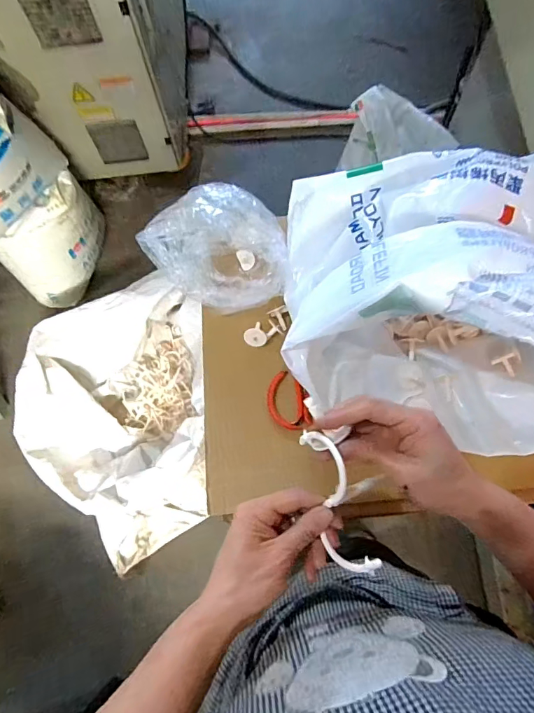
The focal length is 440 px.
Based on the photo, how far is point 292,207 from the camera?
674mm

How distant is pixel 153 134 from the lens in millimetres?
1325

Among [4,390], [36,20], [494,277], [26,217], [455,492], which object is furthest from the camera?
[4,390]

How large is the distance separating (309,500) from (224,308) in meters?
0.389

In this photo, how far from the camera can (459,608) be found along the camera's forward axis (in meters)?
0.406

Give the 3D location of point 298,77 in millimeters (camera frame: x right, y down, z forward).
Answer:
(132, -1121, 1819)

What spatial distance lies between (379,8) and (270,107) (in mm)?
801

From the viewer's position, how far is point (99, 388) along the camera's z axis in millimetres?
1307

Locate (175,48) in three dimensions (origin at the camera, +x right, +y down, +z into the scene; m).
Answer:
(-0.283, -0.956, 1.424)

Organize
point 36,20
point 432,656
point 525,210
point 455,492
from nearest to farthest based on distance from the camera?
1. point 432,656
2. point 455,492
3. point 525,210
4. point 36,20

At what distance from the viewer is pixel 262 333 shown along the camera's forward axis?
65.0 cm

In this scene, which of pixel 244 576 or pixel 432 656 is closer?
pixel 432 656

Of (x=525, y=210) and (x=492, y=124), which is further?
(x=492, y=124)

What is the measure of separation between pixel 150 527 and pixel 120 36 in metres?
1.252

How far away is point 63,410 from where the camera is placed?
1241 millimetres

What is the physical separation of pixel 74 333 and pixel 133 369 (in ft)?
0.637

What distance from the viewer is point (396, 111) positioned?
126.3 cm

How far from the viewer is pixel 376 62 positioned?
188.5cm

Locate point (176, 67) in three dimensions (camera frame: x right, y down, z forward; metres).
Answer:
(-0.288, -0.926, 1.467)

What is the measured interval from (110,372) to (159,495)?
389 mm

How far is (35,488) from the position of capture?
135.4 centimetres

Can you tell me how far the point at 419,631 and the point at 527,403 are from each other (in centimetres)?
42.2

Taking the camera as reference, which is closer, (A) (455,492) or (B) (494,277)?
(A) (455,492)
